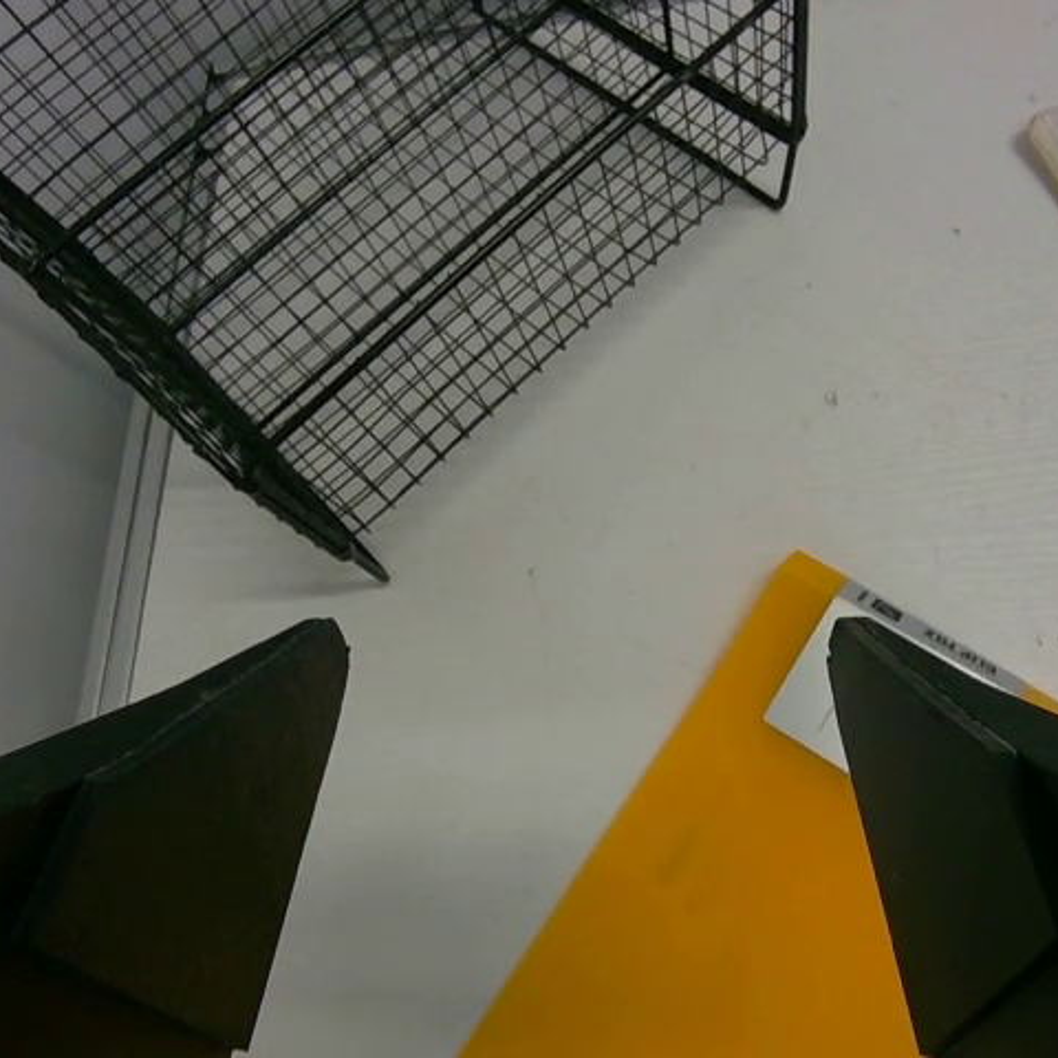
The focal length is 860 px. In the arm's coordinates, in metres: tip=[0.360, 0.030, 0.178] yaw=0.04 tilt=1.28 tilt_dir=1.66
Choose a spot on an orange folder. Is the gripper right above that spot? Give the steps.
Orange folder: at (715, 931)
Where the gripper would land: (686, 771)
Error right in the image ≈ 0.007 m
Error up in the image ≈ -0.053 m
Image right, in the arm's axes = (cos(yaw), sin(yaw)) = (cos(0.04), sin(0.04)) = (0.999, 0.040)
Image up, in the arm's axes = (-sin(yaw), cos(yaw)) = (-0.040, 0.999)
Move = error right × image right + error up × image up = 0.007 × (0.999, 0.040) + (-0.053) × (-0.040, 0.999) = (0.009, -0.053) m
New position = tip + move = (0.360, 0.030) + (0.009, -0.053) = (0.369, -0.023) m
Distance to move = √(0.009² + (-0.053)²) = 0.054 m
Lined up (within 0.02 m)? 0.054 ≥ 0.02, so no
